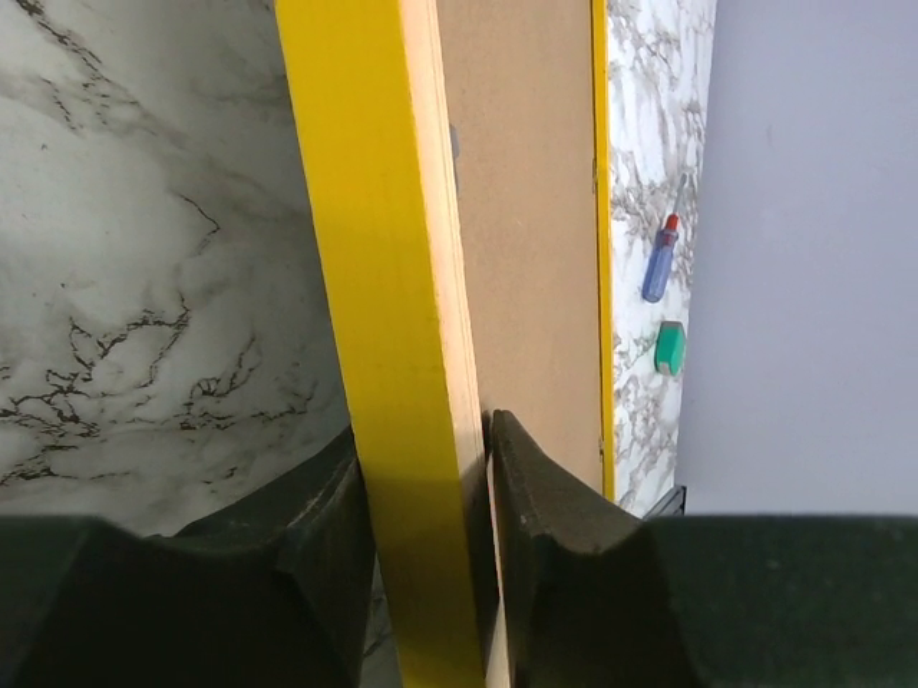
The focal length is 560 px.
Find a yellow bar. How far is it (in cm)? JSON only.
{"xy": [365, 65], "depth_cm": 8.3}
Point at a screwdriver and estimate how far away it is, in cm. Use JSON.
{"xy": [664, 242], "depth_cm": 56.9}
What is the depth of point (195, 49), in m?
0.153
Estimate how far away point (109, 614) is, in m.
0.037
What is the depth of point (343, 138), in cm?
8.7
